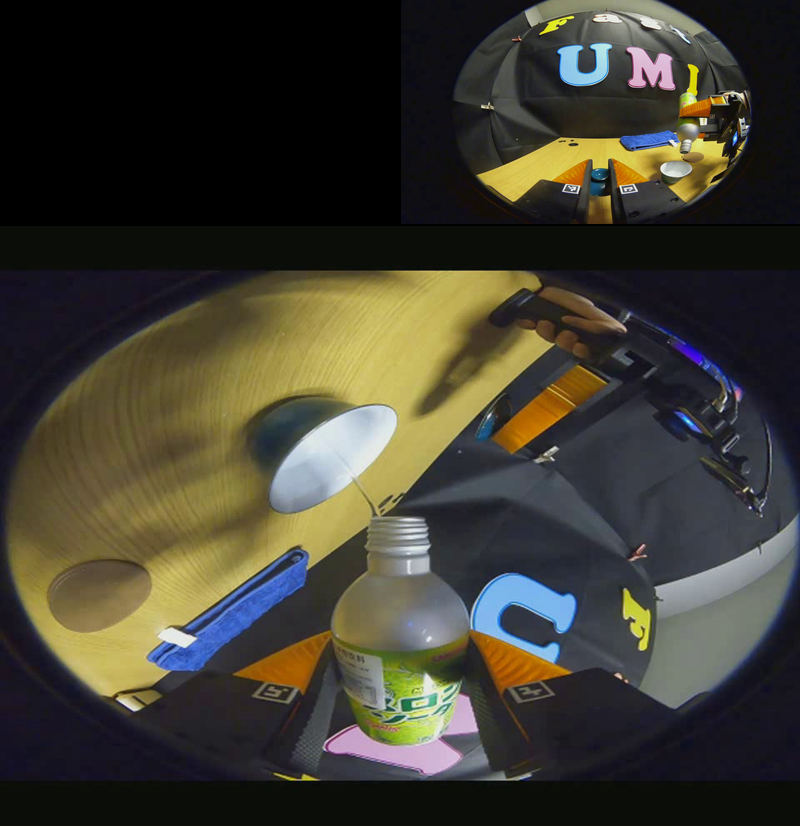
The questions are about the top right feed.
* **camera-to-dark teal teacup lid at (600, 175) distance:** 10.4 centimeters
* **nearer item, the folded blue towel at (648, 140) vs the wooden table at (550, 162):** the wooden table
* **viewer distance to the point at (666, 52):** 49.8 centimeters
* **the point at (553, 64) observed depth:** 50.5 centimeters
